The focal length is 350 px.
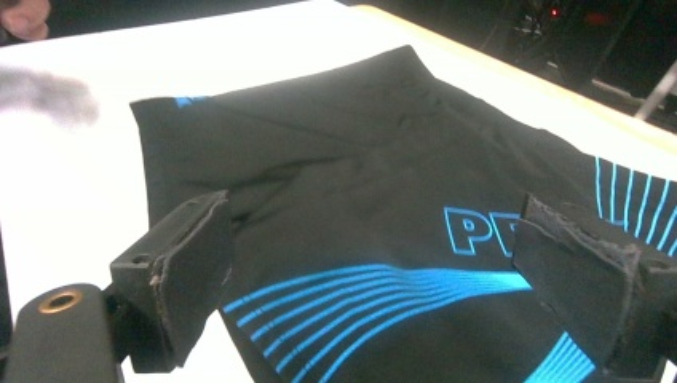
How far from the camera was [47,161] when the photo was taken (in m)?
0.272

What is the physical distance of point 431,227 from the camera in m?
0.239

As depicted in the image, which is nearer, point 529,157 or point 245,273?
point 245,273

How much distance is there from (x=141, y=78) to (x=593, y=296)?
0.431 meters

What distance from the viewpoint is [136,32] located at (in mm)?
471

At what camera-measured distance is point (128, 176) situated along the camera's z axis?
0.265 meters

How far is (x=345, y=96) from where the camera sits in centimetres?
36.2

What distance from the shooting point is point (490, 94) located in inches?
15.66

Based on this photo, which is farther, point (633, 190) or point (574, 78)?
point (574, 78)

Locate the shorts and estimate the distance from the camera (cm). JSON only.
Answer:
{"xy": [358, 174], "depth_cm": 26.1}

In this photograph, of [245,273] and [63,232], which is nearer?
[245,273]

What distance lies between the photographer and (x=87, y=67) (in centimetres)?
39.0

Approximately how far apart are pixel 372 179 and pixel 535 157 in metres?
0.150

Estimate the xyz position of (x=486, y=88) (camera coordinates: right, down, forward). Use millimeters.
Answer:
(175, -121, 408)

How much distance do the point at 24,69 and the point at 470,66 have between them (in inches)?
20.59

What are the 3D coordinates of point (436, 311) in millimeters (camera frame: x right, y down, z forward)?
(55, 67, 192)

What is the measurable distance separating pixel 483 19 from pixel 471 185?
1.372 metres

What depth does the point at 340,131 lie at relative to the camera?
12.30 inches
